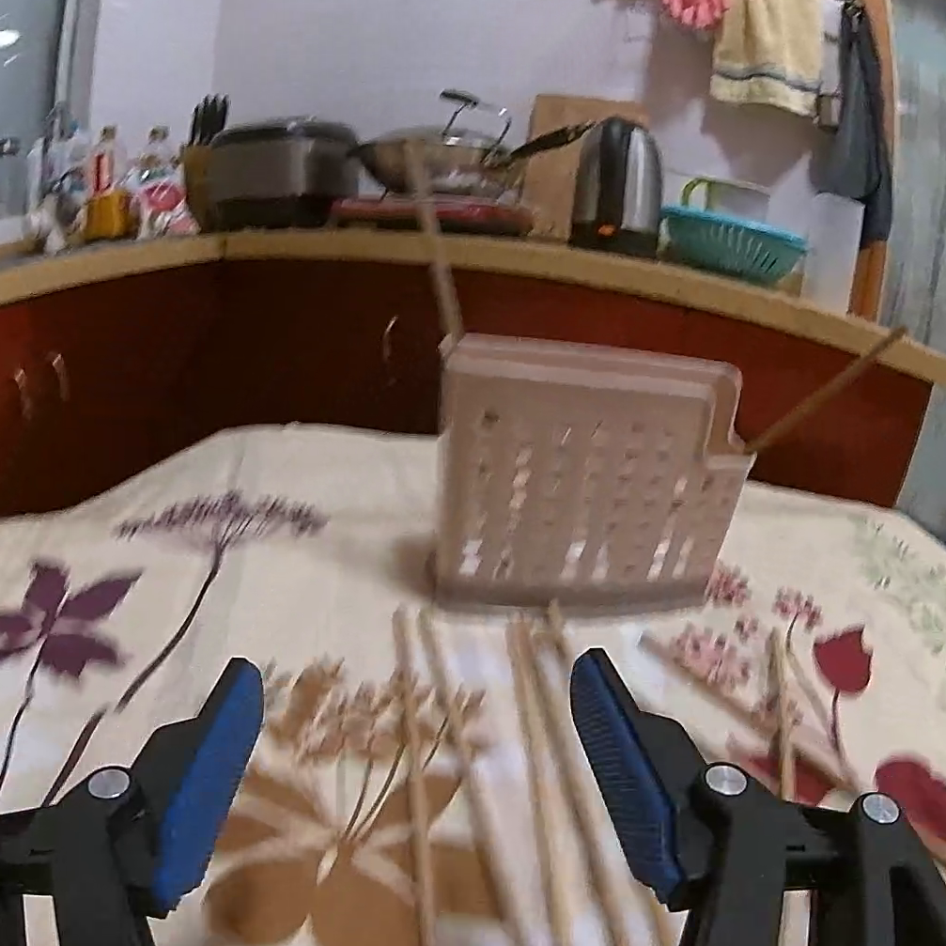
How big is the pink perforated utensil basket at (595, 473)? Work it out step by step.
Actual size ≈ 15.4 cm
Edge pixels: (590, 609), (601, 346)
Apparent size = √((601 - 590)² + (609 - 346)²) = 263 px
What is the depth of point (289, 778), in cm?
22.6
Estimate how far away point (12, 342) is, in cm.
54.9
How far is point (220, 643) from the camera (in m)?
0.296
